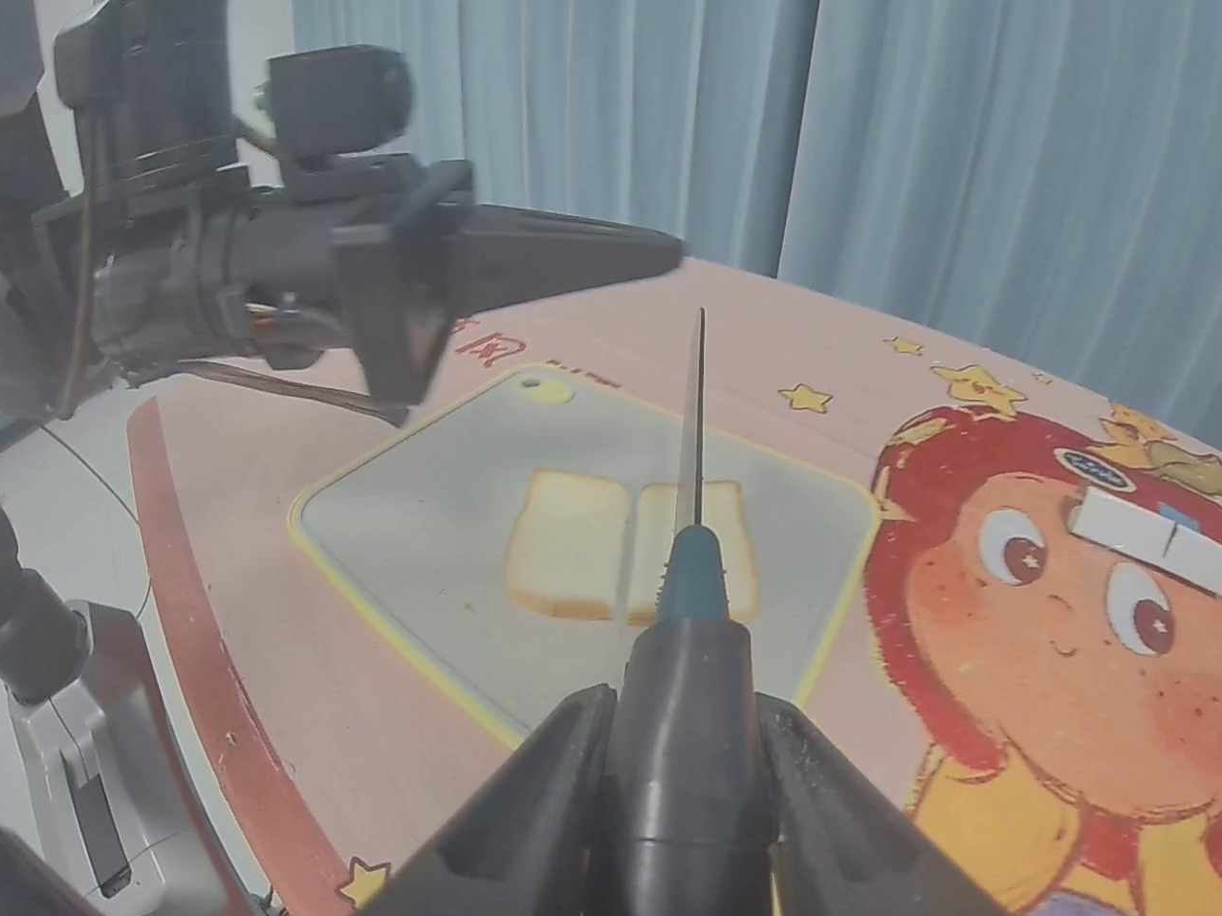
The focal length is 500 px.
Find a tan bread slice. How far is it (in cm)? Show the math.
Position in the image: (567, 533)
Endpoints: (511, 537), (620, 553)
Apparent size = sqrt((620 - 511)**2 + (553 - 537)**2) = 110 px
Real size ~ 4.8 cm
Depth = focal length * real size / apparent size = 500 * 4.8 / 110 = 21.8 cm
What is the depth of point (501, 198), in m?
1.451
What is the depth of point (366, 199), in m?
0.117
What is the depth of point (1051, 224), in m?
0.698
